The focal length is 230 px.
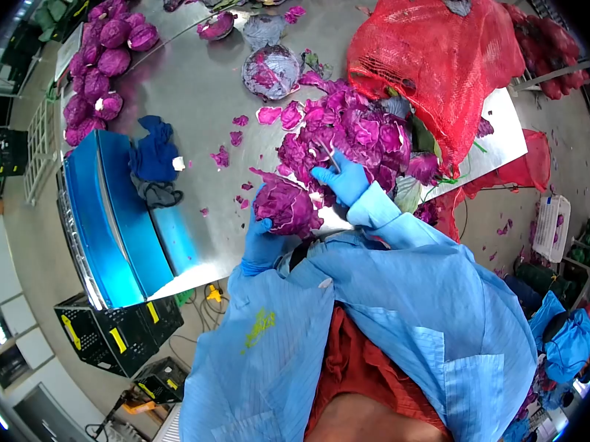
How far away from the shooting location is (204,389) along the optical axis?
7.16 inches

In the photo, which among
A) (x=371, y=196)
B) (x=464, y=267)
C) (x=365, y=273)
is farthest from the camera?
(x=371, y=196)

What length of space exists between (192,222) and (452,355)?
0.613 m

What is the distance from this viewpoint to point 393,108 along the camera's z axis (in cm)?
47.0

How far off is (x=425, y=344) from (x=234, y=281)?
1.175ft

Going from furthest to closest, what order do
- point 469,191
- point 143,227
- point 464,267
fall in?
1. point 469,191
2. point 143,227
3. point 464,267

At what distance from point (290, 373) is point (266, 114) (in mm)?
533

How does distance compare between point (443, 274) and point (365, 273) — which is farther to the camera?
point (365, 273)

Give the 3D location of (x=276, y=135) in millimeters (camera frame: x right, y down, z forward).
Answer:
(-44, -212, 529)

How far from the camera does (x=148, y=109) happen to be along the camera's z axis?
21.26 inches

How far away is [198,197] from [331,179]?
0.361m

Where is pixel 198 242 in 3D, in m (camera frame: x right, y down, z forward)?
(-0.262, 0.059, 0.579)

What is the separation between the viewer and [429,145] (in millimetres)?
447

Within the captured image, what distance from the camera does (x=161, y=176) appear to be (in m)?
0.539

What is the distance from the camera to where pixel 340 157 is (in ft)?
1.336

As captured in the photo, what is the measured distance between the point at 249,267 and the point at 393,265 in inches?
9.95

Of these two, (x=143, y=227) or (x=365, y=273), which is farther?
(x=143, y=227)

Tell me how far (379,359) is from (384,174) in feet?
1.407

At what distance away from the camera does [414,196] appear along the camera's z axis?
0.515 meters

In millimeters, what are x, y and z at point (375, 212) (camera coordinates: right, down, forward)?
(137, -15, 372)

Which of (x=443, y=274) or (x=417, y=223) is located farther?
(x=417, y=223)

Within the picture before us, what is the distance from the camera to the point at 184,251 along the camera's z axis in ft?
1.921

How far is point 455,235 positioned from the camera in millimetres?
640
